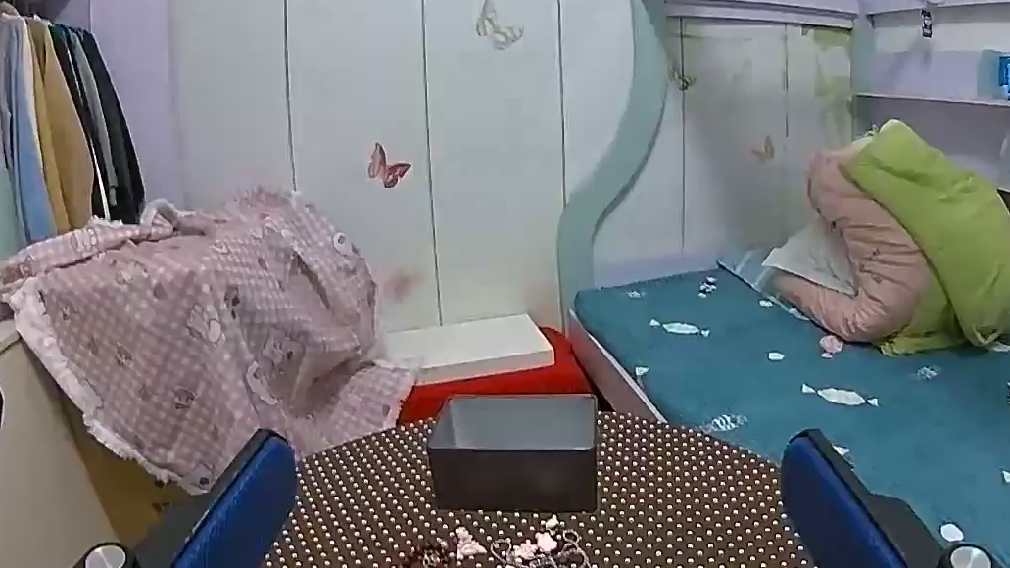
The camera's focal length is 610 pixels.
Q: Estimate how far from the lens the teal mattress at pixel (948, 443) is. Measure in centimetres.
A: 91.6
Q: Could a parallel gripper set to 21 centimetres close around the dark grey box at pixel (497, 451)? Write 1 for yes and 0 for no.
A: 1
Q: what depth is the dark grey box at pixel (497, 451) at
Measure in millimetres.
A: 484
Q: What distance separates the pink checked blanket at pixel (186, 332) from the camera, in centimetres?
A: 91.9
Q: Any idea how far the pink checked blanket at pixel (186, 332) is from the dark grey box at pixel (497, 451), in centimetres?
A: 72.3
